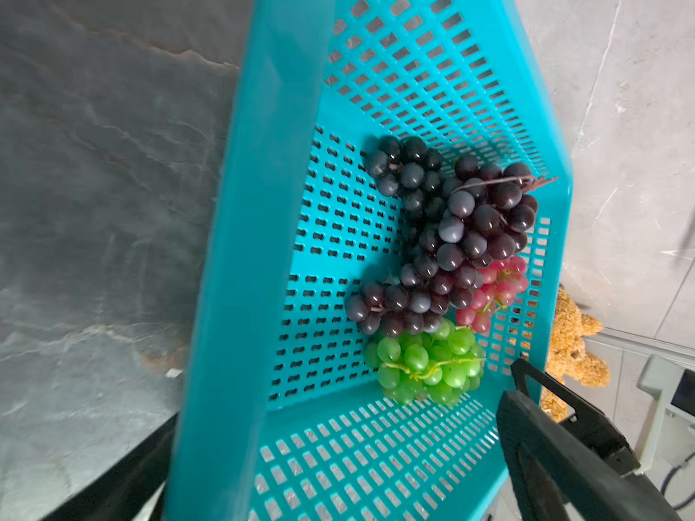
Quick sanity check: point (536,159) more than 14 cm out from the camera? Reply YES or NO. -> YES
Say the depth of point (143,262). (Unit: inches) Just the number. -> 5.2
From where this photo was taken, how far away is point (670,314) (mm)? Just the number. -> 500
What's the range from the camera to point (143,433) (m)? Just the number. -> 0.143
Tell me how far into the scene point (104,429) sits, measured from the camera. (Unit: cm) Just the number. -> 13.2
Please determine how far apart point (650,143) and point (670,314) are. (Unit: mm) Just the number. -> 434
